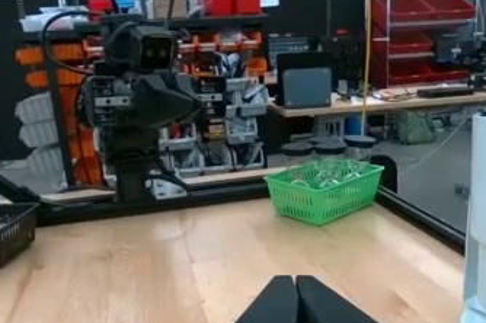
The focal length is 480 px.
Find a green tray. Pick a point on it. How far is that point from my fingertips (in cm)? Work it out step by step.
Where the fingertips would meet: pixel (293, 297), depth ≈ 10.9 cm
Green tray: pixel (307, 204), depth ≈ 65.0 cm
Forward = object depth − fingertip depth = 65.0 − 10.9 = 54.1 cm
Right of the fingertips ≈ 7.1 cm
Down from the fingertips ≈ -3.5 cm
Distance = √(forward² + right² + down²) = √(54.1² + 7.1² + (-3.5)²) = 54.7 cm
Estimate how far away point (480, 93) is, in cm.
247.6
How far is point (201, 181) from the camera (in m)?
0.85
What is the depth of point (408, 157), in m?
3.80
